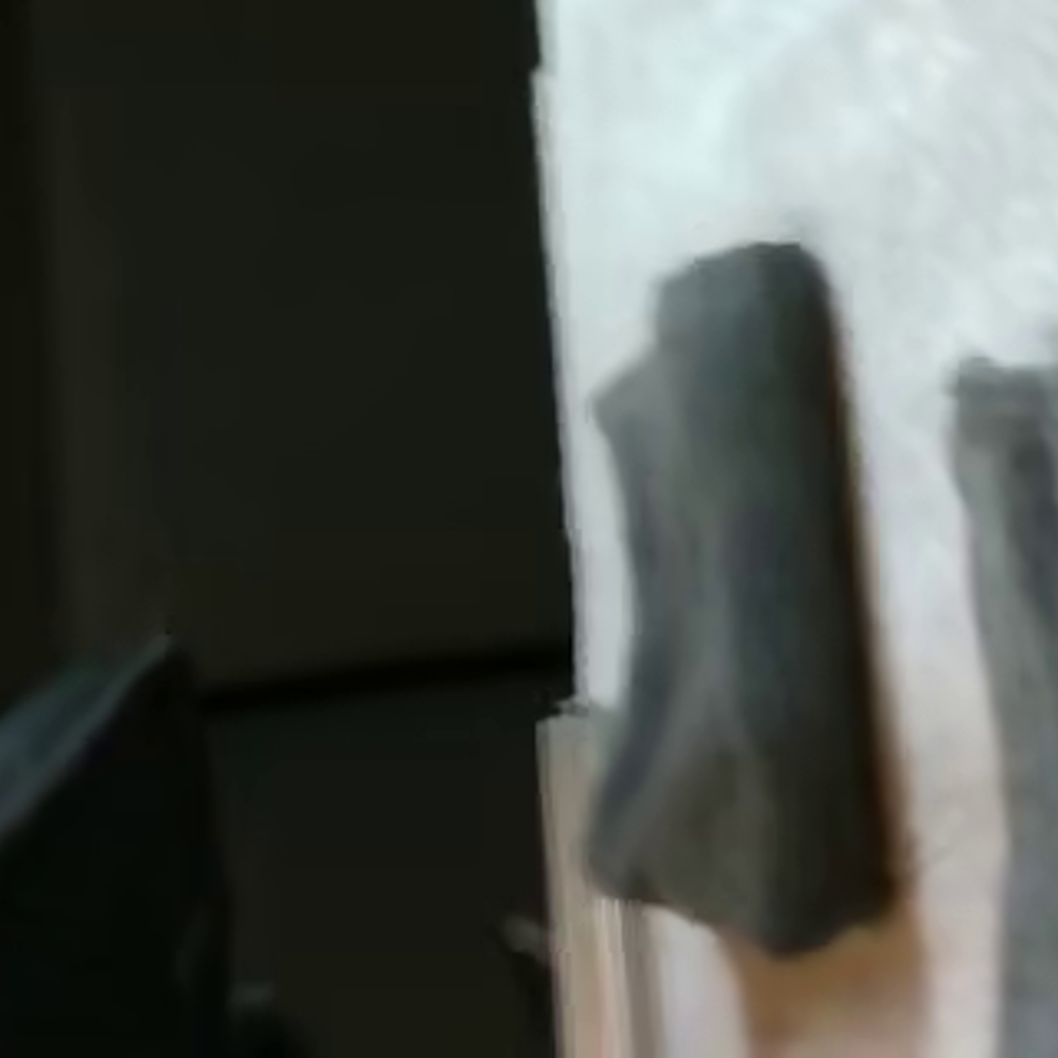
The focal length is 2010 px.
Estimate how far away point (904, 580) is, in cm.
39.9
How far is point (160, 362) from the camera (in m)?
1.196
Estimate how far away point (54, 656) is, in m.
1.176
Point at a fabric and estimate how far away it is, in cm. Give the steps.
Pixel: (735, 818)
Edge pixels: (682, 273), (746, 938)
Size in pixels = √((746 − 682)² + (938 − 273)²) = 668 px
Real size ≈ 14.7 cm
Depth = focal length × real size ÷ size in pixels = 2010 × 14.7 ÷ 668 = 44.2 cm
